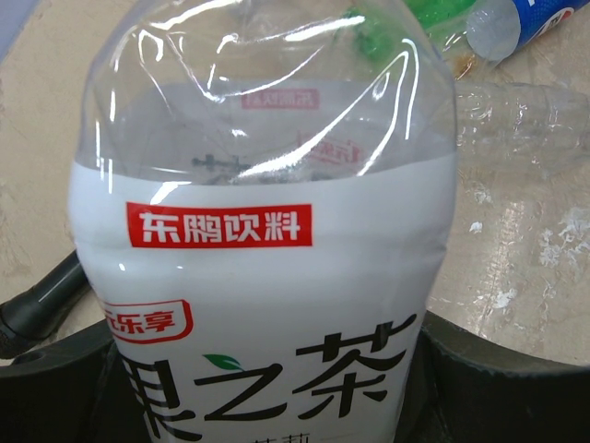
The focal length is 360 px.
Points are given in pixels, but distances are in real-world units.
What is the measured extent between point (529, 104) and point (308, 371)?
0.893 ft

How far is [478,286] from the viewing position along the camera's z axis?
0.914 ft

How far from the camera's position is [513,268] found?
0.277m

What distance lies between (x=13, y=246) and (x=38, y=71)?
22.1cm

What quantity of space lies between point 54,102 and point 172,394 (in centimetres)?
47.4

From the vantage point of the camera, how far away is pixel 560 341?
0.847 ft

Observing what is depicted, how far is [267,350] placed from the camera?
63 mm

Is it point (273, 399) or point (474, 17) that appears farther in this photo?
point (474, 17)

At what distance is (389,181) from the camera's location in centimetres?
5.3

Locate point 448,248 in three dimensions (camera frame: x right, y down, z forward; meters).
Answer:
(0.119, 0.020, 0.290)

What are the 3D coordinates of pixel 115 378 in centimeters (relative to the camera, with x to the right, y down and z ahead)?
(-4.2, 3.5, 8.1)

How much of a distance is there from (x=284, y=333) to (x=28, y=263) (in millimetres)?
420

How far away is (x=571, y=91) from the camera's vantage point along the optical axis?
0.296 metres

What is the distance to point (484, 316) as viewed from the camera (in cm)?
27.3

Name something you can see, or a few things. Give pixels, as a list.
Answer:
- clear bottle (267, 277)

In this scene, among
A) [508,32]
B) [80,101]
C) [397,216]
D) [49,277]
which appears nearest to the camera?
[397,216]

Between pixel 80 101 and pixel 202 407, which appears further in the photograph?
pixel 80 101

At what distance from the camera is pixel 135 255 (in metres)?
0.054
